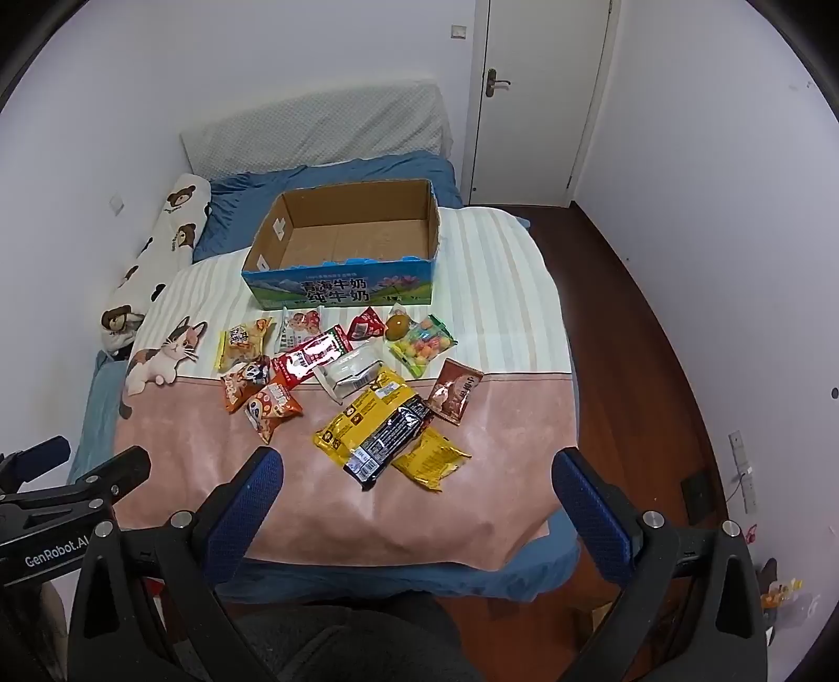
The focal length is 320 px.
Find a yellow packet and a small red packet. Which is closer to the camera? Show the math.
Yellow packet: at (435, 458), depth ≈ 45.9 cm
Small red packet: at (295, 365), depth ≈ 54.6 cm
Compare the depths: 45.9 < 54.6
Closer to the camera: yellow packet
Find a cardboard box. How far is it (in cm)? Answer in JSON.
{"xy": [356, 242], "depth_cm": 69.6}
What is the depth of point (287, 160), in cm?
144.9
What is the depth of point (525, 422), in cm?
51.0
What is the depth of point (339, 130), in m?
1.373
